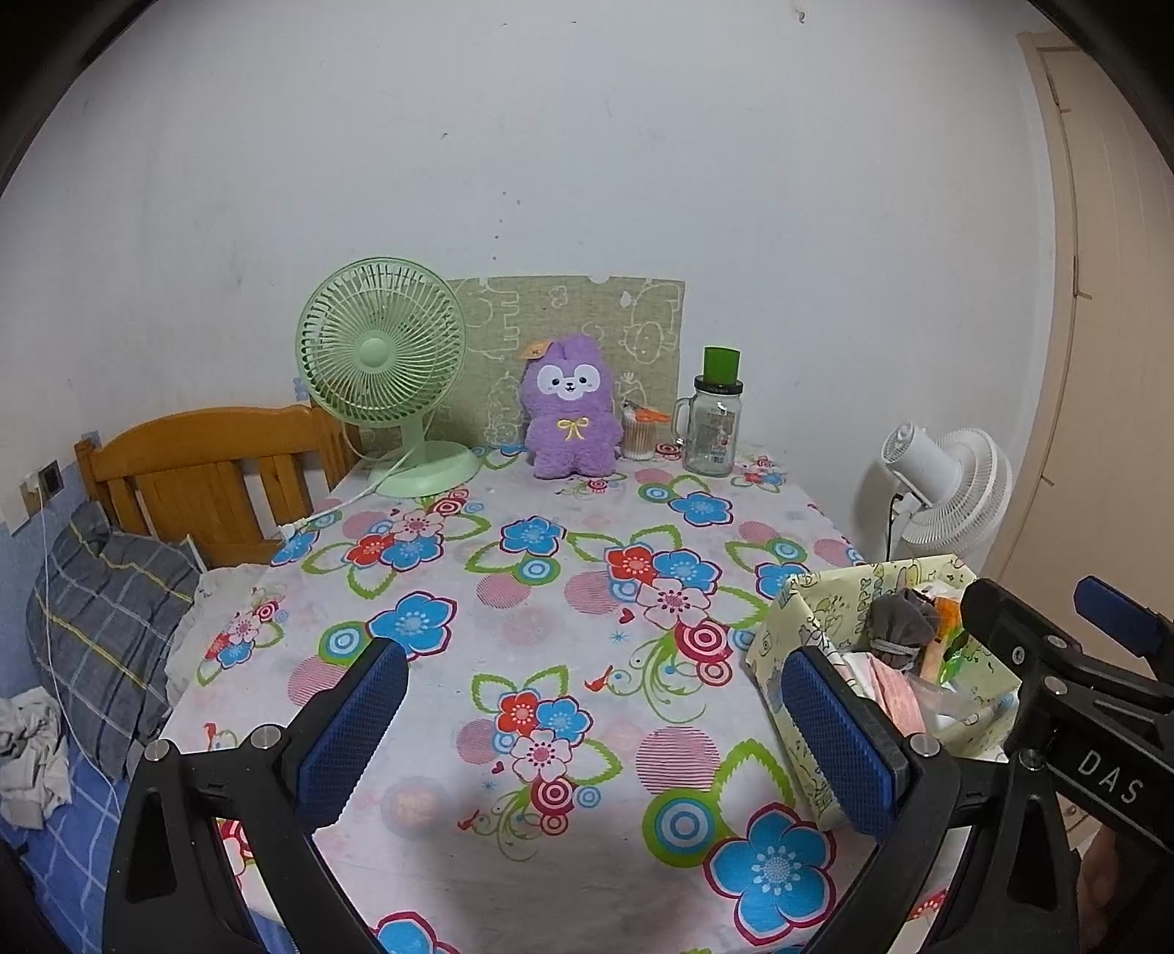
> If you ran np.fliplr on the photo, which side would the wooden bed headboard at (210, 494) appear on, right or left?
right
> With pixel columns counted from the left edge, is the wooden bed headboard at (210, 494)'s column minus the centre column negative or positive?
negative
